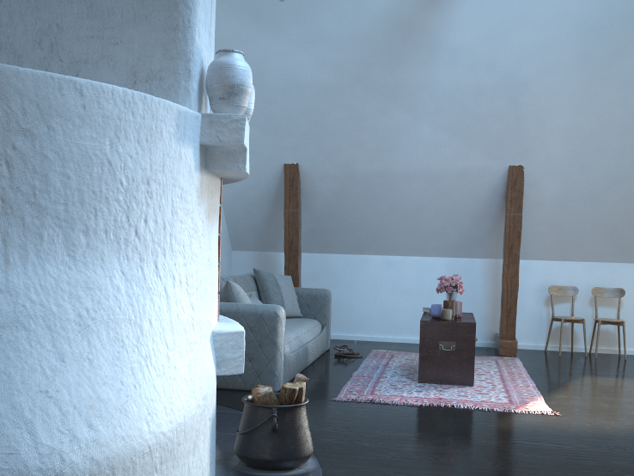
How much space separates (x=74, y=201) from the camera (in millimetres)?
2535

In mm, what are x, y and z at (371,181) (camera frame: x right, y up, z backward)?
(553, 569, -7780)

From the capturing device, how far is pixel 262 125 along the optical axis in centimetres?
754

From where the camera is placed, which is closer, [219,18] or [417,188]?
[219,18]

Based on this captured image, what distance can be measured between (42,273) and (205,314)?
99 centimetres

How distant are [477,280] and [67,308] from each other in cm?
634

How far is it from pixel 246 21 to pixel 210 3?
350 centimetres

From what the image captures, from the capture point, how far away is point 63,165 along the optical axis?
250 centimetres

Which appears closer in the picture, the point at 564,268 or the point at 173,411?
the point at 173,411

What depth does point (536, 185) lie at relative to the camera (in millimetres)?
7511

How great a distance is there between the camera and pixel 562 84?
6799mm

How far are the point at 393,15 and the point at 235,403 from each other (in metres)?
3.62

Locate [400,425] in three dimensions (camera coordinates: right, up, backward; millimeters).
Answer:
(495, -1110, -4471)

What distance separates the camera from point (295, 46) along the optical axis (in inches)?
273

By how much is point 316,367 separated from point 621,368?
2.84 meters

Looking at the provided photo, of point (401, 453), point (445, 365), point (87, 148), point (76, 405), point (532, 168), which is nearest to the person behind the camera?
point (76, 405)

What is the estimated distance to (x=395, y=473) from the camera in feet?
11.5

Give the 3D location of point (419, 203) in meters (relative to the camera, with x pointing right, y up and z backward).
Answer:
(1.05, 0.35, -7.86)

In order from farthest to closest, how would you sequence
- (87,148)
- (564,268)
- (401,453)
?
1. (564,268)
2. (401,453)
3. (87,148)

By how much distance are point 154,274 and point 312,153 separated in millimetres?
4974

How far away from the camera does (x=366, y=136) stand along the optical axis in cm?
744

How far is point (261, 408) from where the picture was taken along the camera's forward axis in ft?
11.6

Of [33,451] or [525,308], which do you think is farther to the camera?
[525,308]
